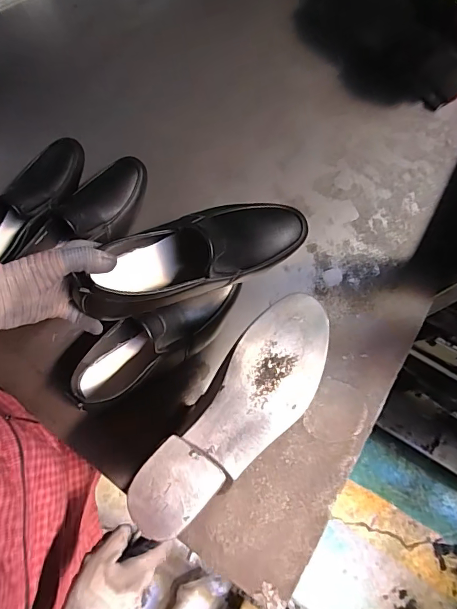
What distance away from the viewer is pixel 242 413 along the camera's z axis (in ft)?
1.433

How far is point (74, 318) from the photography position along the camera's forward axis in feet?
1.467

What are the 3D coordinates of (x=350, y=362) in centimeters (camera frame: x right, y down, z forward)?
(17.7, 8.1, 65.6)

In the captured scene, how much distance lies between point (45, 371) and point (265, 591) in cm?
40.4

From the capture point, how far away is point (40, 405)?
1.909ft

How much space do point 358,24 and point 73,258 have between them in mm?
834

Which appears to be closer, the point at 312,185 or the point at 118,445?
the point at 118,445

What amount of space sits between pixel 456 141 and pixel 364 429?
0.577m

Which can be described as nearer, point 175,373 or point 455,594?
point 175,373

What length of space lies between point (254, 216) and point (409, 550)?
1157 millimetres

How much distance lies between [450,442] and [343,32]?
107.2 centimetres

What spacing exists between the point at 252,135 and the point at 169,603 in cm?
119.2

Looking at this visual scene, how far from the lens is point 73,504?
1.921ft

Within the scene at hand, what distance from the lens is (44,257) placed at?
0.367m

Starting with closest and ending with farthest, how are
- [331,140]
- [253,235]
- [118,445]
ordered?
[253,235] → [118,445] → [331,140]

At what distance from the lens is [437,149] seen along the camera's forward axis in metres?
0.800

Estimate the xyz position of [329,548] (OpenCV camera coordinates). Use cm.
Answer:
(26.2, 65.3, 124.9)

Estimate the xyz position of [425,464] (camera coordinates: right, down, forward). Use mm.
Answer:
(565, 456, 1349)

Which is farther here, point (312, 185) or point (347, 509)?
point (347, 509)

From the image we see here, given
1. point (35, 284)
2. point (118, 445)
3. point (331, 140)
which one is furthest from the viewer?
point (331, 140)

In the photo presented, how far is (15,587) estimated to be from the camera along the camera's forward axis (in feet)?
1.195

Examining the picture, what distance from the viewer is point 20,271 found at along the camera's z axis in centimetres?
35.4

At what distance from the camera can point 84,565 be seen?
438 mm
